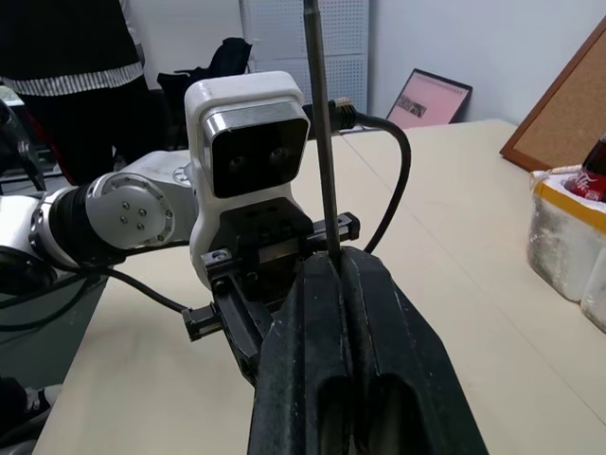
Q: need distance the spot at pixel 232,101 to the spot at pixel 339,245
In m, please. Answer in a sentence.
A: A string stretched from the spot at pixel 232,101 to the spot at pixel 339,245 would measure 0.07 meters.
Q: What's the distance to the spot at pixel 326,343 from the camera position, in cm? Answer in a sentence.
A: Measured from the camera, the spot at pixel 326,343 is 6 centimeters away.
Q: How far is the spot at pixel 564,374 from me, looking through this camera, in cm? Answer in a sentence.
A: The spot at pixel 564,374 appears at a camera distance of 29 centimeters.
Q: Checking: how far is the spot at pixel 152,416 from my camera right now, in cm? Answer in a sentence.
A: Looking through the camera, the spot at pixel 152,416 is about 27 centimeters away.
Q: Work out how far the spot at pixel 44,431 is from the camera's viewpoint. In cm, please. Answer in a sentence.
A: Seen from the camera, the spot at pixel 44,431 lies at a depth of 27 centimeters.
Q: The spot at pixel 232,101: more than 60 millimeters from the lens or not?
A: Yep
